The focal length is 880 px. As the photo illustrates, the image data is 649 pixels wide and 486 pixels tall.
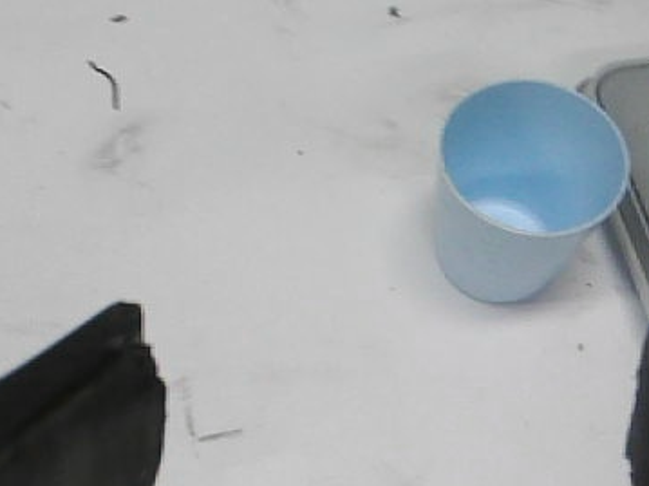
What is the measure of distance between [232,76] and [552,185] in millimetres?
175

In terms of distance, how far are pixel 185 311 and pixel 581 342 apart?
17.4cm

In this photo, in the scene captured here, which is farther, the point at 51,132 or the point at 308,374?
the point at 51,132

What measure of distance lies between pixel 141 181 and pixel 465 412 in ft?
0.604

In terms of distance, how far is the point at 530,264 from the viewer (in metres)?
0.352

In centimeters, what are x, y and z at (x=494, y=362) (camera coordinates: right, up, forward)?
(7.4, -5.2, 38.6)

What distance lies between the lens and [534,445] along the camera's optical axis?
367 mm

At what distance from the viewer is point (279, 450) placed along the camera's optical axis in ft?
1.201

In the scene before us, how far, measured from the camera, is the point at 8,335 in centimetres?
39.0

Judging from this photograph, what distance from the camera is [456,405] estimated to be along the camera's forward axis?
376mm

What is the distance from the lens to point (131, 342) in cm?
10.8

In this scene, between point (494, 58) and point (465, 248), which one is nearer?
point (465, 248)

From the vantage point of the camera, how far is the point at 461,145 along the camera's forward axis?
1.225 feet

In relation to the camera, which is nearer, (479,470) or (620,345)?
(479,470)

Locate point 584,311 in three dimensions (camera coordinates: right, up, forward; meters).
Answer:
(0.118, -0.032, 0.398)

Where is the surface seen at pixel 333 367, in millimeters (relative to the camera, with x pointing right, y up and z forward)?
(4, -53, 384)

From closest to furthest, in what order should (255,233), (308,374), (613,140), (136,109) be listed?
(613,140), (308,374), (255,233), (136,109)

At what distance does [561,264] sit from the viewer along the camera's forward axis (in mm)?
362

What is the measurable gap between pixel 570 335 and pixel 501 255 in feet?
0.230

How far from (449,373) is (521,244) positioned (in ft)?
0.252

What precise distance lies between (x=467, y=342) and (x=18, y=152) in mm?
228

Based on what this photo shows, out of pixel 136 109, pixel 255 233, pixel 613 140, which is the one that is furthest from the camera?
pixel 136 109

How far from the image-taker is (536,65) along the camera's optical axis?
1.539 feet
